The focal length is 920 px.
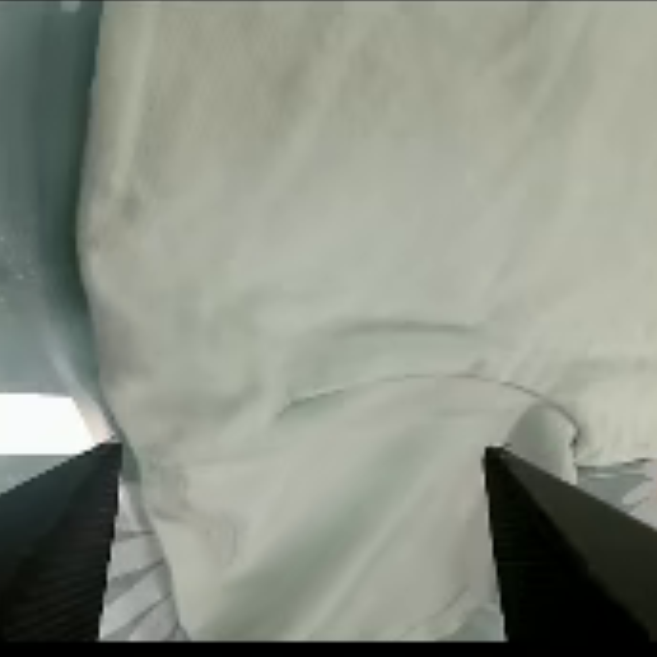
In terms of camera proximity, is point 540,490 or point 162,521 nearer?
point 540,490

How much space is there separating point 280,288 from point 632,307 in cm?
18.2

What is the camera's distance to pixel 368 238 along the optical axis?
9.37 inches

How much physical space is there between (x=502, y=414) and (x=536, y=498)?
0.241m

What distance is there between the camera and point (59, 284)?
0.607 ft

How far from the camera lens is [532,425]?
1.155ft

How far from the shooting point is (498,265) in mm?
285

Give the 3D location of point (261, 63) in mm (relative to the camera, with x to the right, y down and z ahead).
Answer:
(-14, -54, 188)

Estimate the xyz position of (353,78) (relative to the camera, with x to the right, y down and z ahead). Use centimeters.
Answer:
(0.6, -5.6, 20.6)

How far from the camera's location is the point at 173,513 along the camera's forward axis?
242 millimetres

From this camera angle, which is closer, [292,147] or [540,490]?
[540,490]

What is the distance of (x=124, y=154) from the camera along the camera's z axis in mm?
178

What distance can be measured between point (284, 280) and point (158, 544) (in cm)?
8.1

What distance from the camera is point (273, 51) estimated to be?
18.9 cm

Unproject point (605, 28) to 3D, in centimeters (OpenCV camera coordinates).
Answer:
(7.7, -8.3, 25.6)

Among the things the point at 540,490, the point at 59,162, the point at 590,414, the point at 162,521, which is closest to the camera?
the point at 540,490

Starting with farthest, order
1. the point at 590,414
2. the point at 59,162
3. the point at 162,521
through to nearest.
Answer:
the point at 590,414, the point at 162,521, the point at 59,162

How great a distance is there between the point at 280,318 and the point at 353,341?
3.2cm

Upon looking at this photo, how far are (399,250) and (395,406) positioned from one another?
61 mm

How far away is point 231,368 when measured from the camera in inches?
8.91

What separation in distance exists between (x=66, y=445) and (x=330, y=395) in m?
0.081

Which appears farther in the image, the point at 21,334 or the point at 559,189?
the point at 559,189

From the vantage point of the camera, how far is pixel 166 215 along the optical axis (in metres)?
0.193
